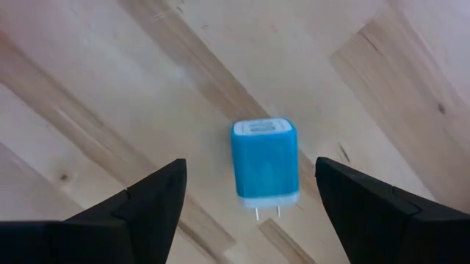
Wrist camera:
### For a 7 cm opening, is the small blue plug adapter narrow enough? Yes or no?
Yes.

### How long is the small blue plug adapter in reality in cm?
It comes to about 4.8 cm.

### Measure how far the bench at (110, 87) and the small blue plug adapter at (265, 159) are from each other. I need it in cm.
About 9.8 cm apart.

